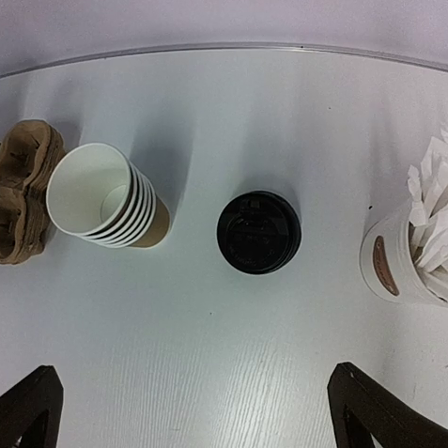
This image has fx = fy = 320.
<question>gripper pushed 77 centimetres where it points... still short of the brown pulp cup-carrier tray @ <18, 193>?</question>
<answer>Nope</answer>
<question>Tell me whether the brown pulp cup-carrier tray @ <18, 193> sits left of the fingers.</question>
<answer>Yep</answer>
